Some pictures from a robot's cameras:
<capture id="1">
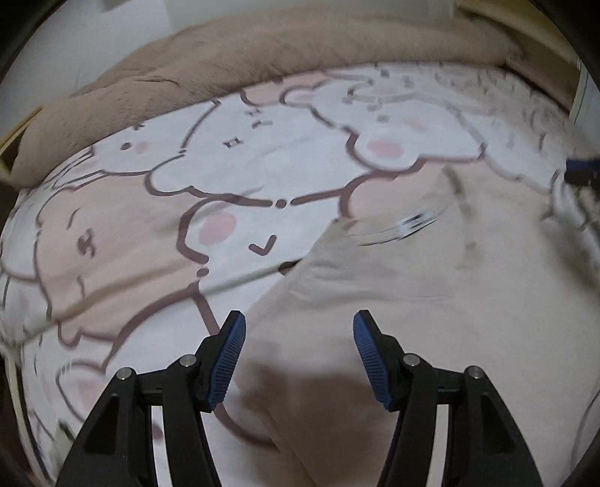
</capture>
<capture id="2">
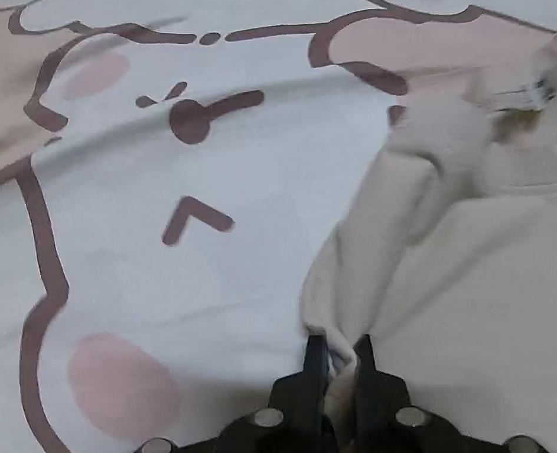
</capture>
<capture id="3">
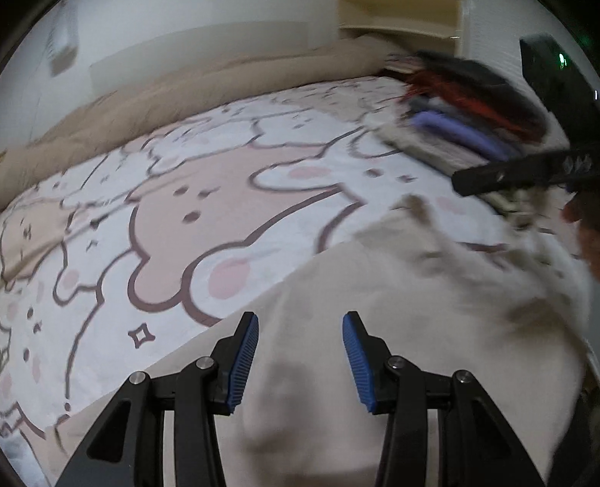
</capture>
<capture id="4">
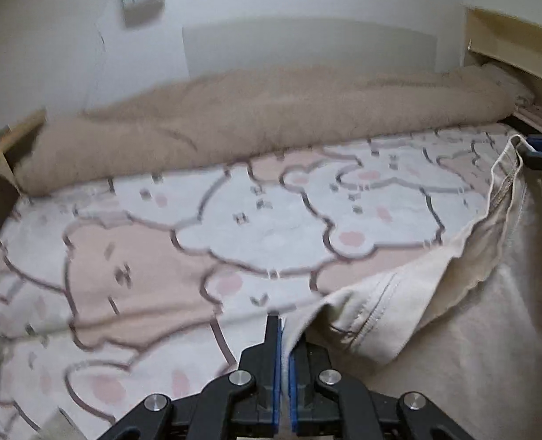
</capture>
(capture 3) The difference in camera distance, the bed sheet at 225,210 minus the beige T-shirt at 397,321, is 12 cm.
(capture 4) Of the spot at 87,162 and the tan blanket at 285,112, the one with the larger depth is the tan blanket at 285,112.
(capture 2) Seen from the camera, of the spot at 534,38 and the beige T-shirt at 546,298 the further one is the spot at 534,38.
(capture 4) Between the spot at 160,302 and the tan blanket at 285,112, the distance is 58 cm.
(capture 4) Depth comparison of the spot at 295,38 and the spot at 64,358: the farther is the spot at 295,38.
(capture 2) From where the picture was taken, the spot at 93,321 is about 14 cm away.
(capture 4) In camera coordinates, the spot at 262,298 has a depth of 40 cm.
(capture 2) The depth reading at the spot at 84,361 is 13 cm.
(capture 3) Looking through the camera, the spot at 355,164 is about 36 cm away.
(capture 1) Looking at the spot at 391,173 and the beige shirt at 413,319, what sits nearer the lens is the beige shirt at 413,319.
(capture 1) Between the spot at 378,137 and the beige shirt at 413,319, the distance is 24 cm.
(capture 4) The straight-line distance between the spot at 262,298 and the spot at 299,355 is 32 cm.
